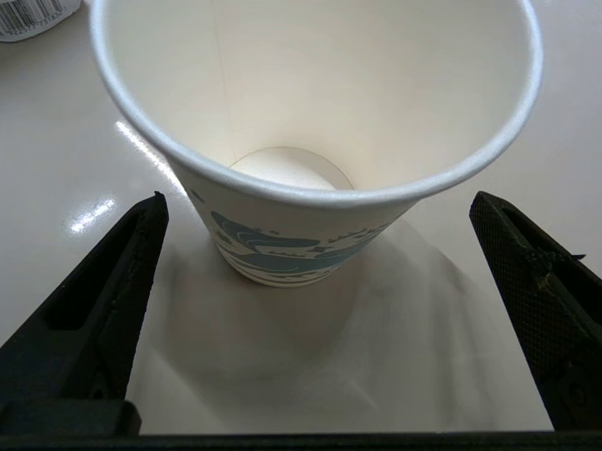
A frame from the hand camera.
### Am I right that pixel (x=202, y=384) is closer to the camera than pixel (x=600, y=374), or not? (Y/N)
N

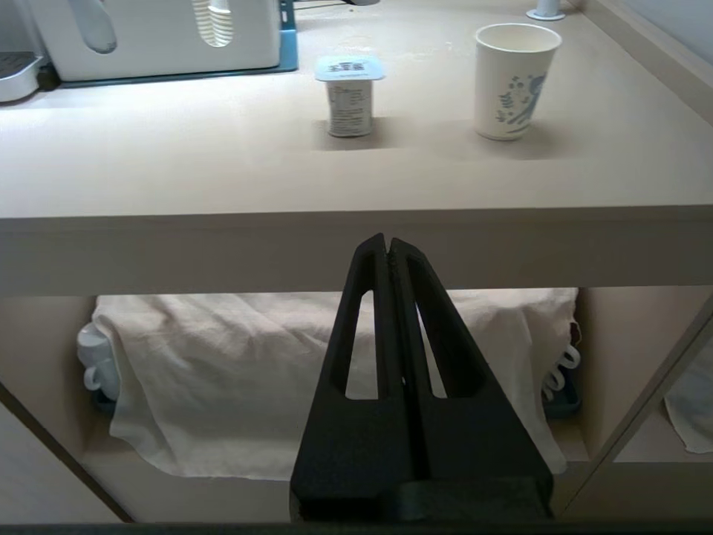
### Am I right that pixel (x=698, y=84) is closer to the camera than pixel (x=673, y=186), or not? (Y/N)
N

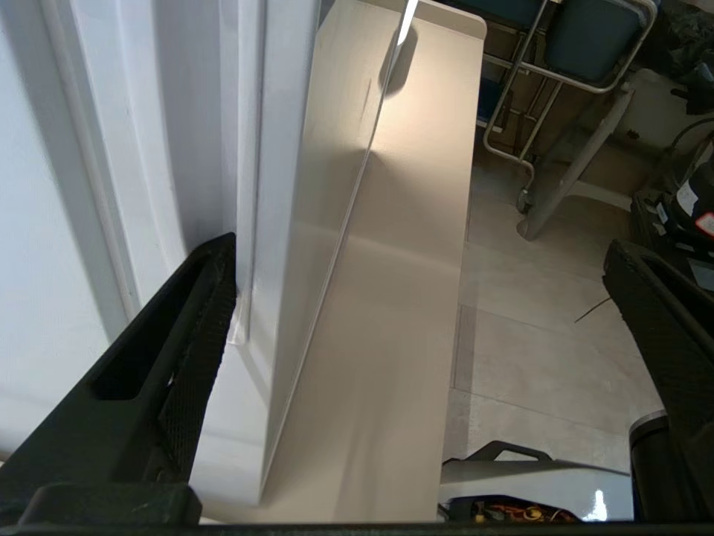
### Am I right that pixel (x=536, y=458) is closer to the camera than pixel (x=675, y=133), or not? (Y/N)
Y

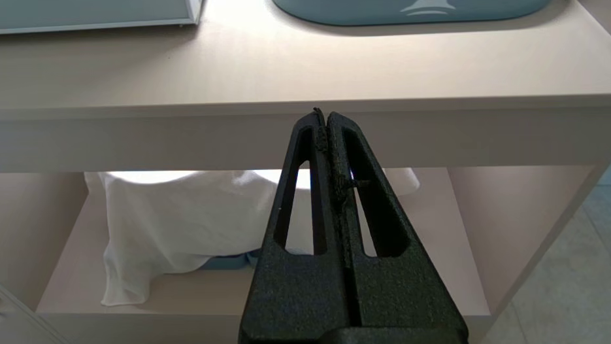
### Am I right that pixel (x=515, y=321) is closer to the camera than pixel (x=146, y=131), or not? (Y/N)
N

